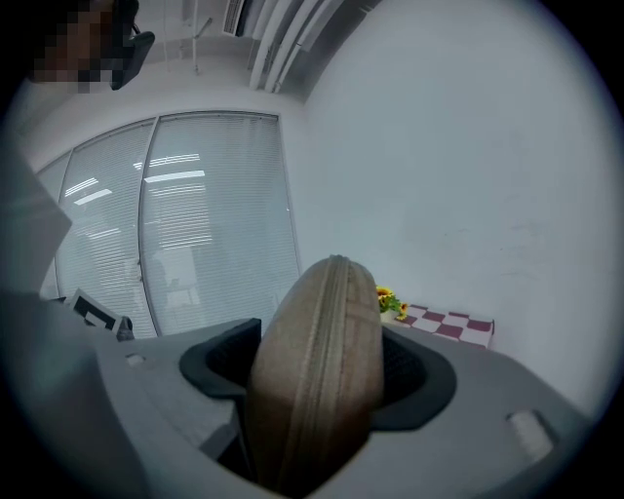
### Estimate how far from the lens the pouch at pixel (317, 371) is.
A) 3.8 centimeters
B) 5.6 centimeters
B) 5.6 centimeters

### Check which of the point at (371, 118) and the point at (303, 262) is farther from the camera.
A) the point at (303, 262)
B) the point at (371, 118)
A) the point at (303, 262)

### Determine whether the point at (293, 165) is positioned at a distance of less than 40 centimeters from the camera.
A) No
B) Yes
A) No

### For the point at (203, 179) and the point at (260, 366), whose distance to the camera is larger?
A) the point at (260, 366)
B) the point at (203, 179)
B) the point at (203, 179)

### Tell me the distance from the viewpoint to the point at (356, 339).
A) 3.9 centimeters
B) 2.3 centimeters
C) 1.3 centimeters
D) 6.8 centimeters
D) 6.8 centimeters

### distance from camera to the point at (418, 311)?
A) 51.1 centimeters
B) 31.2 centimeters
A) 51.1 centimeters

